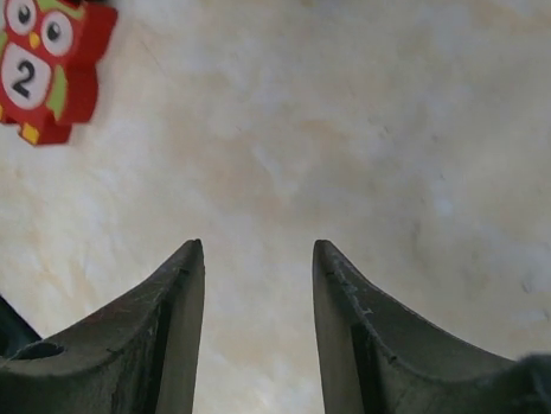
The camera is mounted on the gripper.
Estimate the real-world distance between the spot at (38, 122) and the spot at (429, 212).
Straight line: 17.0 cm.
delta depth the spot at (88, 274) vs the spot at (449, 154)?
The spot at (88, 274) is farther by 7.9 cm.
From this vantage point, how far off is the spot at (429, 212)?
About 18.0 cm from the camera.
